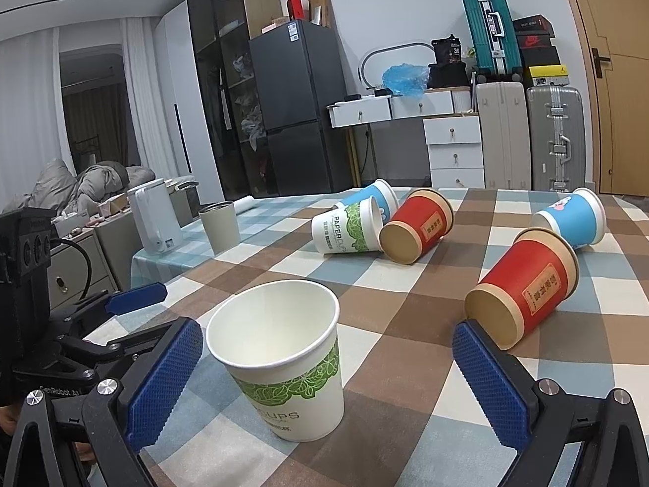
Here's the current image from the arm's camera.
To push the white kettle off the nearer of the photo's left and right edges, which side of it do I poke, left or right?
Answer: Right
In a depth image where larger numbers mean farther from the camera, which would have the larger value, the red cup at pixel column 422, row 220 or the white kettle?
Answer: The white kettle
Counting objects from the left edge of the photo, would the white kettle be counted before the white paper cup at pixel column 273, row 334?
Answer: Yes
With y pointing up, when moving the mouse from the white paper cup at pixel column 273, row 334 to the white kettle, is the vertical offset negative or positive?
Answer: Positive
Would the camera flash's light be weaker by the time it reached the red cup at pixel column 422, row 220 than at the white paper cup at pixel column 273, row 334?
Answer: Yes
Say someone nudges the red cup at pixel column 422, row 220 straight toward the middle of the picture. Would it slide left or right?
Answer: Left
